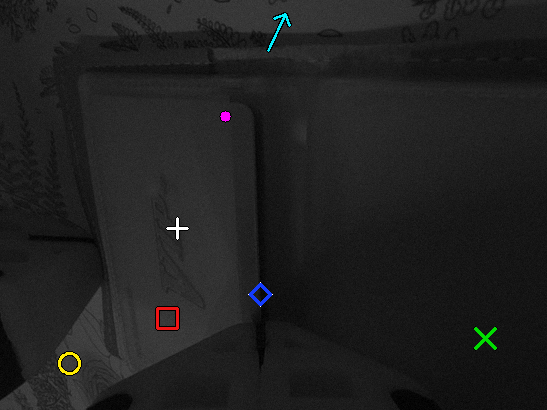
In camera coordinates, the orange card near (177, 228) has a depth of 9.9 centimeters.
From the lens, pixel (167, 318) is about 11.3 centimeters away.
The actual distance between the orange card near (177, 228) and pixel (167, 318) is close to 2.9 centimeters.
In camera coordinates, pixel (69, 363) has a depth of 18.6 centimeters.
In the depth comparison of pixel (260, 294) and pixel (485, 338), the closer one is pixel (485, 338).
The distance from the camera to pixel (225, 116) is 8.1 centimeters.
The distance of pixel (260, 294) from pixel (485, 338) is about 4.3 centimeters.
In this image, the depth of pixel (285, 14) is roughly 8.2 centimeters.
